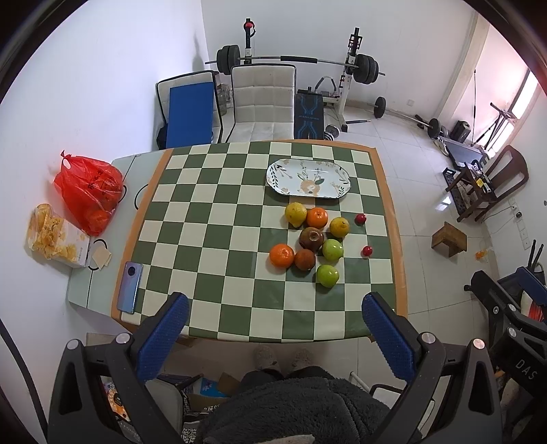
Point (x=230, y=196) has a depth from the camera of 25.4 inches.
Relative to the camera, point (x=403, y=113) sits at a depth of 82.9 inches.
In this image, the depth of point (x=264, y=258) is roughly 21.9 inches.
